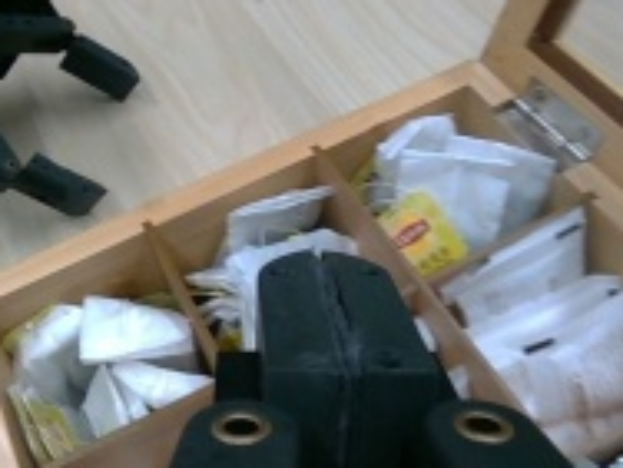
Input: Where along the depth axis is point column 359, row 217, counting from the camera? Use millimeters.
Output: 262
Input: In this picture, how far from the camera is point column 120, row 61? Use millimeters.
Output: 392
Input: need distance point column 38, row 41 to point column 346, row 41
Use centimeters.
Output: 17.3
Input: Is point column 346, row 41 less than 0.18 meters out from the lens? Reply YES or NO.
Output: NO
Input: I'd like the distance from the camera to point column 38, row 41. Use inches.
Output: 14.6
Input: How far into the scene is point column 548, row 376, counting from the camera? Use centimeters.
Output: 23.2
